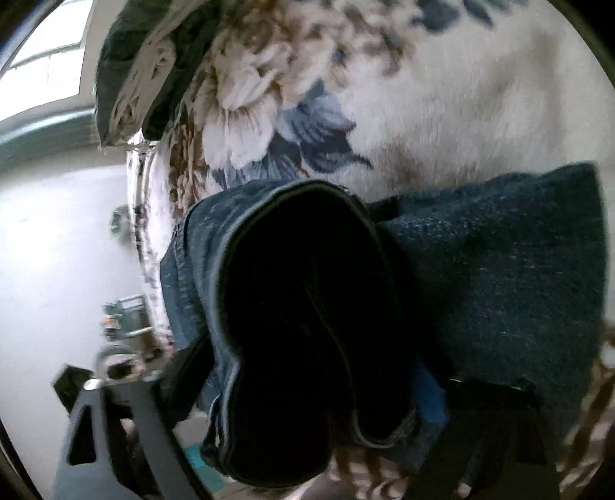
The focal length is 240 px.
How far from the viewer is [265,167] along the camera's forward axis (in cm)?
17.6

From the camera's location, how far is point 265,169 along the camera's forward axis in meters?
0.175

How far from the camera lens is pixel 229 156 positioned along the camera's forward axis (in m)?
0.207

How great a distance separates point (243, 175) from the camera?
0.644ft

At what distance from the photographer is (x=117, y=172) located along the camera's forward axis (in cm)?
164.3

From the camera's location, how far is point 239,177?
0.662 feet

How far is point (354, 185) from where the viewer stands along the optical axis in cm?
12.8
